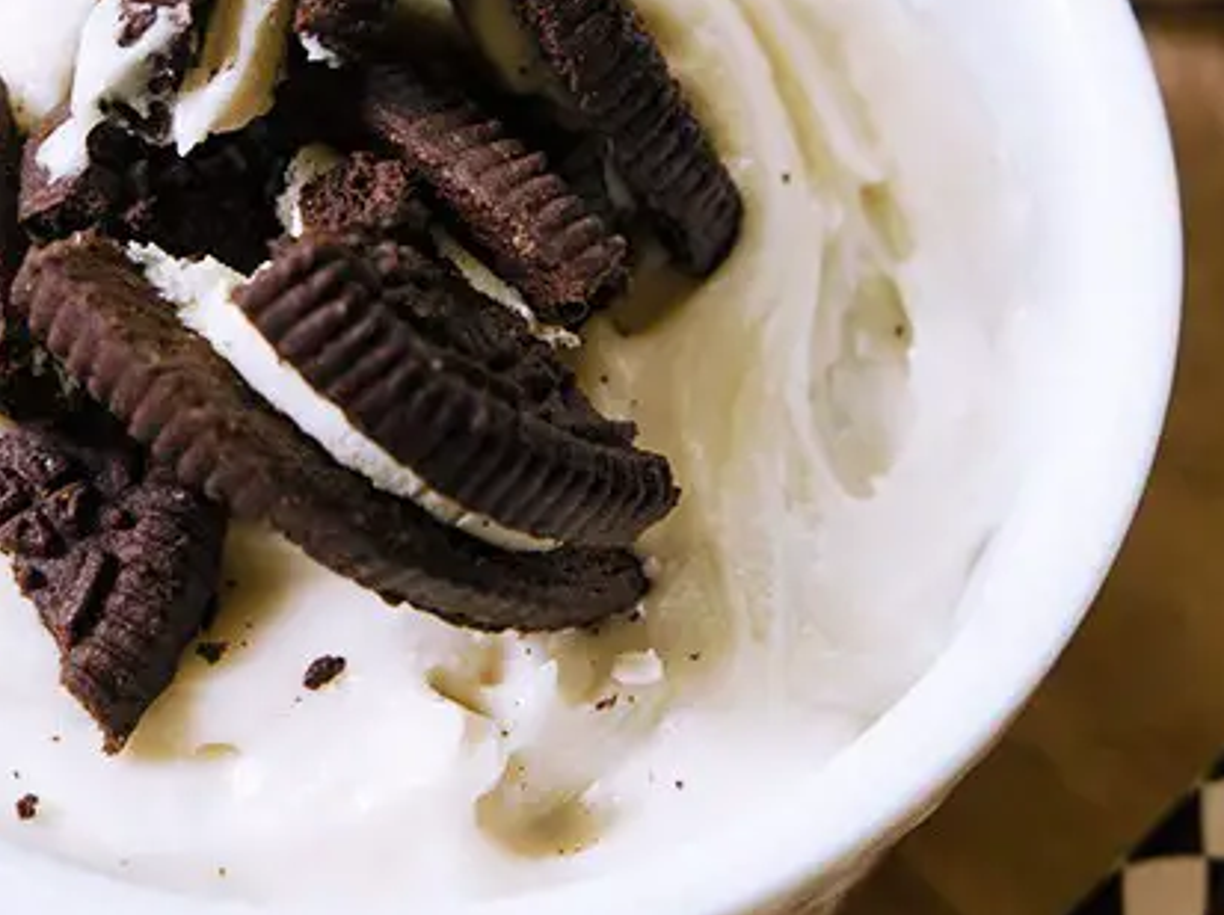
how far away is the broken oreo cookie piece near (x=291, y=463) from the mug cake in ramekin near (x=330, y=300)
0.9 centimeters
